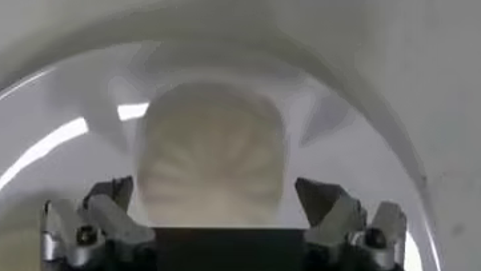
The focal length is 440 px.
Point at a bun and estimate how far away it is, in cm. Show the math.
Position in the image: (211, 152)
Edge pixels: (137, 155), (285, 155)
Size in the image = 285 - 137 = 148 px
Real size ≈ 8.6 cm
Depth = focal length · real size / size in the image = 440 · 8.6 / 148 = 25.6 cm
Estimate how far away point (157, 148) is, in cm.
24.8
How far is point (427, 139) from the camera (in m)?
0.278
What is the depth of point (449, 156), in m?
0.280
